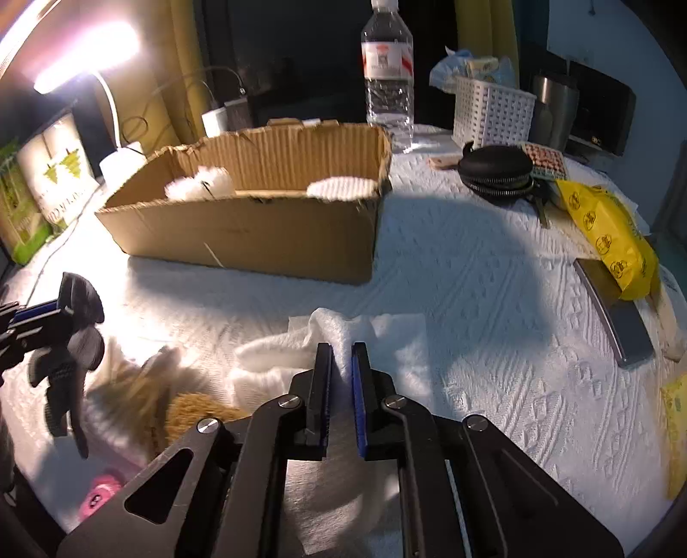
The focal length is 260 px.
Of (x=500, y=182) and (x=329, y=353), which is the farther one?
(x=500, y=182)

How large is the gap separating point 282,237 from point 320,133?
12.6 centimetres

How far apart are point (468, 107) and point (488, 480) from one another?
397mm

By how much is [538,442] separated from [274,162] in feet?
0.982

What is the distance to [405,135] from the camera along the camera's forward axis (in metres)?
0.303

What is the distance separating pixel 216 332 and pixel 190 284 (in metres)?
0.057

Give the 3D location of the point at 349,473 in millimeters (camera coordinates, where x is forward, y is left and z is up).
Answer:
(96, -4, -87)

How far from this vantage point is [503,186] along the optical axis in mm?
206

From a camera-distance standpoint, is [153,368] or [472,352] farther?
[472,352]

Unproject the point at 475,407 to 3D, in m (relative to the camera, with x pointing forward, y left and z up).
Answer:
(0.110, -0.069, -0.064)

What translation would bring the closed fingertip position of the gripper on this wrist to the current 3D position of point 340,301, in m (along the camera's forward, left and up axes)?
(0.034, 0.001, 0.024)

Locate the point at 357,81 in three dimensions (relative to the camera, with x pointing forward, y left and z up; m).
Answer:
(0.640, -0.053, 0.608)

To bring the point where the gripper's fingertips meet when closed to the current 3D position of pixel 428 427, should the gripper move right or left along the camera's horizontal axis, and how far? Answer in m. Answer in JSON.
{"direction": "right", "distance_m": 0.024}

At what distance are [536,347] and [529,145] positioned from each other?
0.274 meters

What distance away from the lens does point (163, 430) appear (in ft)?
0.327

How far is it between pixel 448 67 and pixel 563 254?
34.1cm

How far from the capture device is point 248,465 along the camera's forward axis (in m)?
0.049

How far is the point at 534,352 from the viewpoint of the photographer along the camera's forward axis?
0.404 ft

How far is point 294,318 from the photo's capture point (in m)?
0.157

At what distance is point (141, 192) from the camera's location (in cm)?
22.0

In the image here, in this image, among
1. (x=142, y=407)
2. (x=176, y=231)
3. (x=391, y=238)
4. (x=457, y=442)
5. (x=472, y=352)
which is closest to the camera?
(x=457, y=442)

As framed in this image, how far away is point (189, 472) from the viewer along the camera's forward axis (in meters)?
0.044

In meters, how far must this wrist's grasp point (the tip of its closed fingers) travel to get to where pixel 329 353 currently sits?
0.018

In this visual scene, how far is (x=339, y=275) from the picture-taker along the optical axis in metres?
0.165

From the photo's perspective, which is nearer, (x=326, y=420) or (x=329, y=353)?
(x=326, y=420)

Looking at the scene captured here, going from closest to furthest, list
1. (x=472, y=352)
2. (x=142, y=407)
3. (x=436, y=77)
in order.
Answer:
(x=142, y=407) → (x=472, y=352) → (x=436, y=77)

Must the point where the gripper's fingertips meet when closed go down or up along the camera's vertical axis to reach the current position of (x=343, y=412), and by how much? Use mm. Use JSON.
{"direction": "down", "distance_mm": 24}
